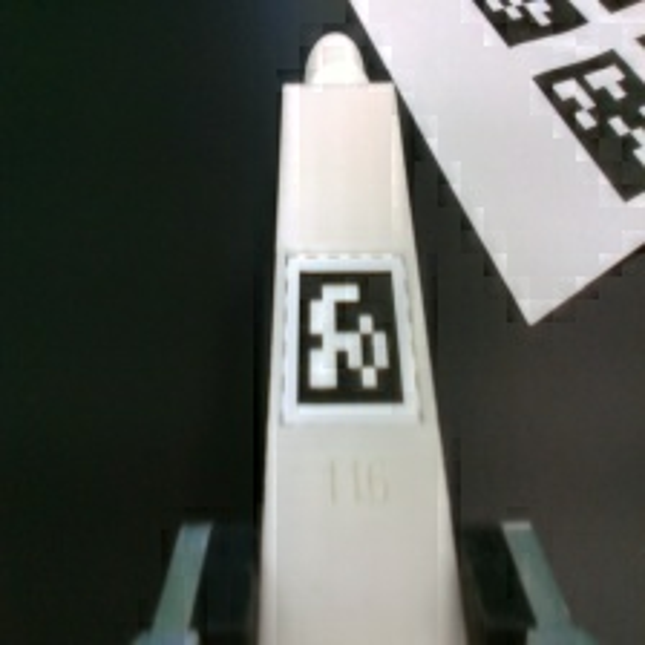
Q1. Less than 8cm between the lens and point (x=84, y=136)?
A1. no

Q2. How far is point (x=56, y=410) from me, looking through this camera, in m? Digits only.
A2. 0.120

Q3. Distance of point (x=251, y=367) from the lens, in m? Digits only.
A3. 0.127

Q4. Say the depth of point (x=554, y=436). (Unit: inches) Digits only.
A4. 4.8

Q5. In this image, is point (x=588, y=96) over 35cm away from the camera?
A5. no

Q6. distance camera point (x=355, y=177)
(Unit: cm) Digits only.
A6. 9.7

